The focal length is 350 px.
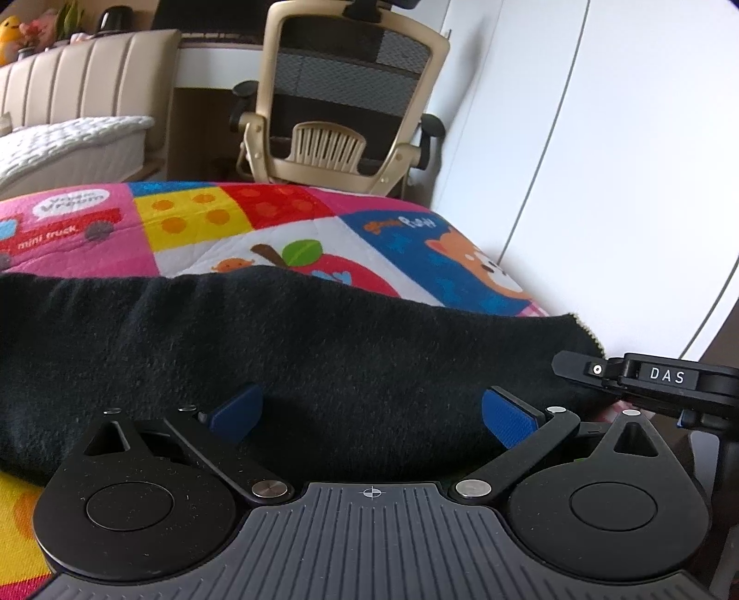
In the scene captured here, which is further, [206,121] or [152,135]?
[206,121]

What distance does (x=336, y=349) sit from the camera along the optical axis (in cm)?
17.2

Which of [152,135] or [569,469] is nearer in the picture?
[569,469]

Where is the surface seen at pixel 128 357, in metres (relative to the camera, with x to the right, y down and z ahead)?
(-0.114, 0.026, 0.135)

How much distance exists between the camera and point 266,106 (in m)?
0.790

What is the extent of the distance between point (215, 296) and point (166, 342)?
35 mm

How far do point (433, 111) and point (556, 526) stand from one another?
3.874 feet

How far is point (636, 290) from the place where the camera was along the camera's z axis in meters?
0.301

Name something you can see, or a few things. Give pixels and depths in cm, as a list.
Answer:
- chair [342,106]: 82.1 cm
- bright quilt [296,231]: 30.7 cm
- black garment [231,351]: 15.0 cm

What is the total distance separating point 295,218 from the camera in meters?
0.324

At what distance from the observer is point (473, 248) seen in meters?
0.403

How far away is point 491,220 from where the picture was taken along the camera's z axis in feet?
2.066

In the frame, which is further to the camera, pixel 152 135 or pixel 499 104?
pixel 152 135

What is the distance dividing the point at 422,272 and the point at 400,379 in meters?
0.162

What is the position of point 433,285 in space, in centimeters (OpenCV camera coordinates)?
(5.7, -1.6, 30.3)

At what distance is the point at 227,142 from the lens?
55.87 inches

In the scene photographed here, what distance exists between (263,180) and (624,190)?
77.6cm

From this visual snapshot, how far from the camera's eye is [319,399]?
0.149 metres
